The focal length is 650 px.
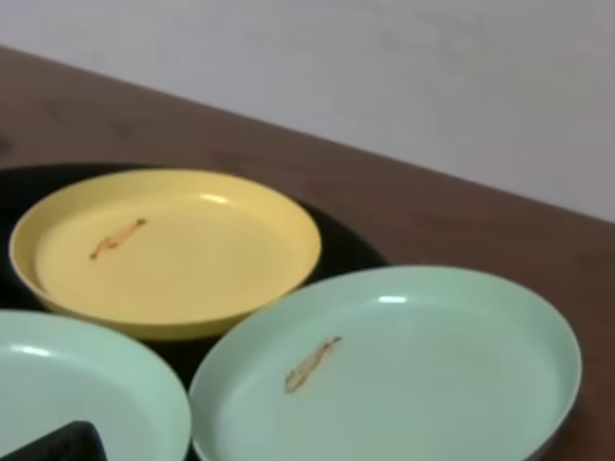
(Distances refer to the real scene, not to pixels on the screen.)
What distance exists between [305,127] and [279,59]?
0.071 metres

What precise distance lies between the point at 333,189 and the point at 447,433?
0.305 meters

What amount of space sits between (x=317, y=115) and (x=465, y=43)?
170 millimetres

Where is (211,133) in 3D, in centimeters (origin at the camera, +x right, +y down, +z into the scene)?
(-8.9, -9.3, 65.2)

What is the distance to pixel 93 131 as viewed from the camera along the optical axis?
0.628 metres

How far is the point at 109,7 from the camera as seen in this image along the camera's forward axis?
724mm

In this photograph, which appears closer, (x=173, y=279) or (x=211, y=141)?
(x=173, y=279)

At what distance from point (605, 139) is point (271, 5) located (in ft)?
1.117

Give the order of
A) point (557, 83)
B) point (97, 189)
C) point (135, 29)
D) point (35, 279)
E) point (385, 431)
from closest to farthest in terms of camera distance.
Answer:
point (385, 431) → point (35, 279) → point (97, 189) → point (557, 83) → point (135, 29)

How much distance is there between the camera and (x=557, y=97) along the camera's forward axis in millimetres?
556

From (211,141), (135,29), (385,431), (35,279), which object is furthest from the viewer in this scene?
(135,29)

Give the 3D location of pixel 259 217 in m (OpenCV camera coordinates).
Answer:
(-0.033, -0.009, 0.485)

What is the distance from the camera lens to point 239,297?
0.406 m

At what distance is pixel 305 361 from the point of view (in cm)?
35.0

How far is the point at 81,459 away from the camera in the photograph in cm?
8.8

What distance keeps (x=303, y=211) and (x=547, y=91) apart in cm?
25.9

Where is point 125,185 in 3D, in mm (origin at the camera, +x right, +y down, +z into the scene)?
(-128, -32, 498)

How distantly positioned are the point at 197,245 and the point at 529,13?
1.111 feet

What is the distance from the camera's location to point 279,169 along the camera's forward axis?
0.593 meters

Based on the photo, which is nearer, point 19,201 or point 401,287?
point 401,287

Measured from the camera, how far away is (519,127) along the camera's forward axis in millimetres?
582

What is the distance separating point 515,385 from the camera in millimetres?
318

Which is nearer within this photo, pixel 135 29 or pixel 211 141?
pixel 211 141
